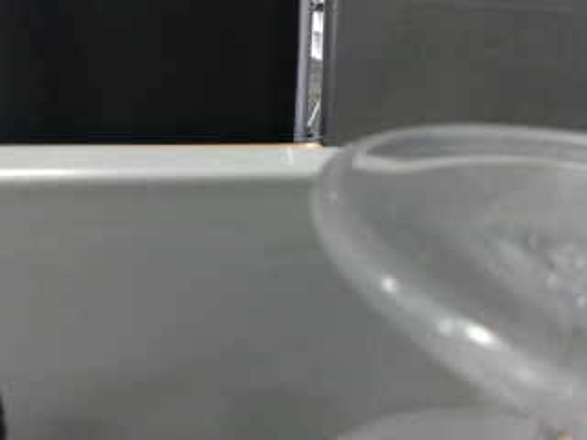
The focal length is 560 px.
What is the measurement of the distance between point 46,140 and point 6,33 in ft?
0.39

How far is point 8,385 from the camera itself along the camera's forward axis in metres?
0.12

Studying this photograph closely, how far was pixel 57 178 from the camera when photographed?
106 millimetres

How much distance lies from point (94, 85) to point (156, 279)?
59.3 cm

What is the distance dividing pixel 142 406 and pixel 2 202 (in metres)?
0.06

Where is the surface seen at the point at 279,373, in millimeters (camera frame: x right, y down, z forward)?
(-6, 37, 135)

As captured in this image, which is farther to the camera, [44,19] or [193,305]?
[44,19]

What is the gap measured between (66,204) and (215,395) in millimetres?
56

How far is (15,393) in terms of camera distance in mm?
118

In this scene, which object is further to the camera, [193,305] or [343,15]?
[343,15]

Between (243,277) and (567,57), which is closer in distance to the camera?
(243,277)

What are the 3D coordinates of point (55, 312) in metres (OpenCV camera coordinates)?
(-0.050, 0.019, 0.114)

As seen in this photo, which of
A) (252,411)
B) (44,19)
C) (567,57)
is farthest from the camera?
(44,19)

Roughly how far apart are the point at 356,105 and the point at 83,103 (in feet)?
1.03

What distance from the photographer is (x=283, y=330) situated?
131mm

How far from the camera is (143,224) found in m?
0.11

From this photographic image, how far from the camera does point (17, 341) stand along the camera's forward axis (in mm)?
114

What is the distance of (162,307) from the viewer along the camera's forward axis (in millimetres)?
120

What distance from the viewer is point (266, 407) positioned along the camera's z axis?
0.14m

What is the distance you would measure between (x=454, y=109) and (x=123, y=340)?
0.37m

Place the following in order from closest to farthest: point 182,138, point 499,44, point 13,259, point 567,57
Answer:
1. point 13,259
2. point 567,57
3. point 499,44
4. point 182,138

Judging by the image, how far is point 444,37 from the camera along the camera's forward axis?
444 mm

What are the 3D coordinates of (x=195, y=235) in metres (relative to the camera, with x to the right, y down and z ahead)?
(-0.023, 0.003, 0.117)
